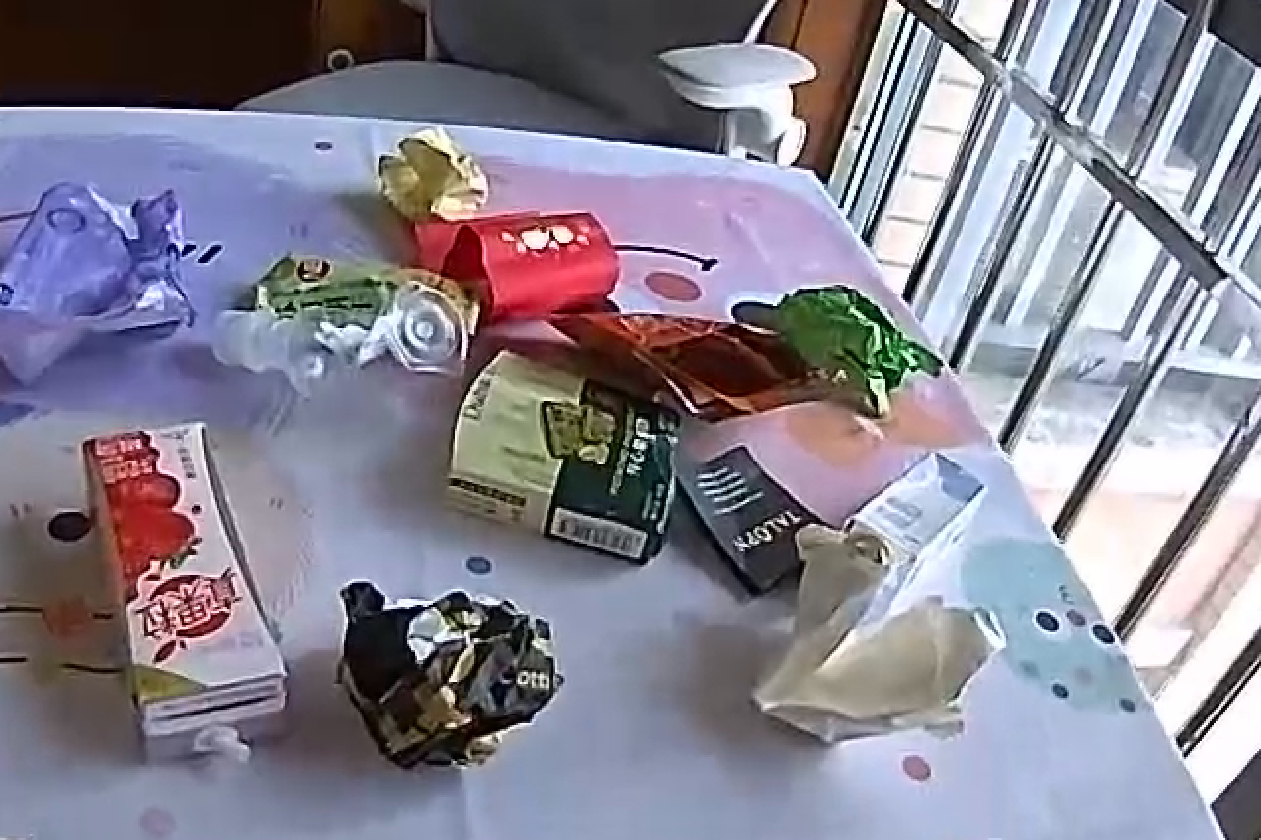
Query: If this photo were mirrored left-to-right, would the crumpled cream paper wad at pixel x=872, y=643 then appear to the left of the crumpled black-gold wrapper ball at pixel x=447, y=678?
Result: yes
Query: If this photo were mirrored by mistake, on which side of the crumpled cream paper wad at pixel x=872, y=643 would the crumpled black-gold wrapper ball at pixel x=447, y=678 appear, left or right?
Result: right
